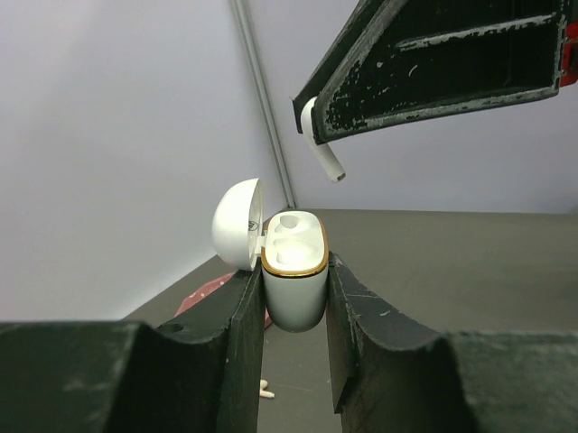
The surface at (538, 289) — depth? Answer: About 48.2 cm.
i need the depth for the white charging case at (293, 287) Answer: Roughly 11.1 cm from the viewpoint.
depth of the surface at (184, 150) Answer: 81.3 cm from the camera.
